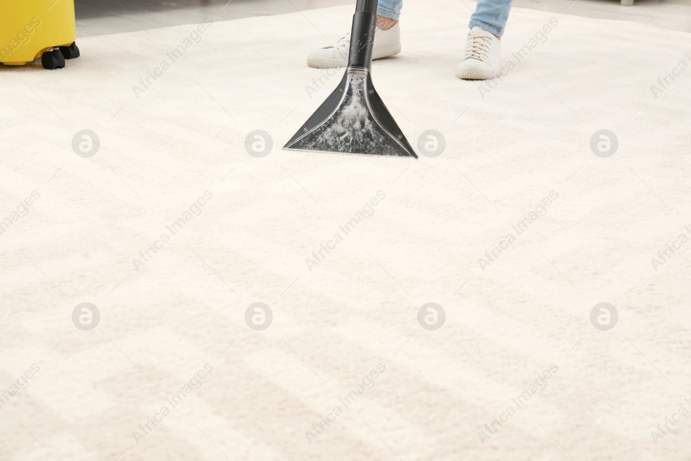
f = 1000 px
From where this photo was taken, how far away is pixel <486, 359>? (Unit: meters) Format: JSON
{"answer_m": 1.53}

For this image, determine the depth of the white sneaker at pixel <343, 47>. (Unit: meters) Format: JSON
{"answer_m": 2.63}

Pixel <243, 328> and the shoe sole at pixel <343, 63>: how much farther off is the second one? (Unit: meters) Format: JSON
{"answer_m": 1.07}

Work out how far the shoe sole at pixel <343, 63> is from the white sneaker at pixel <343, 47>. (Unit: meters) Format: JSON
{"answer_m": 0.04}

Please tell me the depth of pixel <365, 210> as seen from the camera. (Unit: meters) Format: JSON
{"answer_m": 1.82}

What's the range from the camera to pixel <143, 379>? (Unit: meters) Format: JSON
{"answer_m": 1.48}

